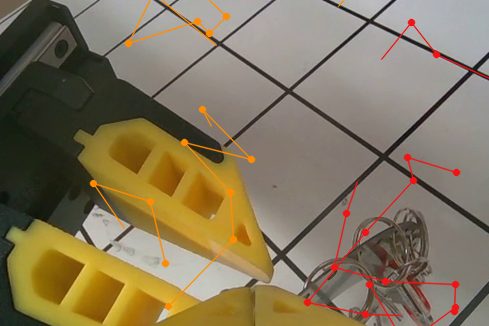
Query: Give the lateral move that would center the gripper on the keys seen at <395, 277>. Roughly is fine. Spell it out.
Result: eight centimetres right
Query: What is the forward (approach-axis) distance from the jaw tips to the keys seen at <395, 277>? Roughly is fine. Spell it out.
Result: eleven centimetres
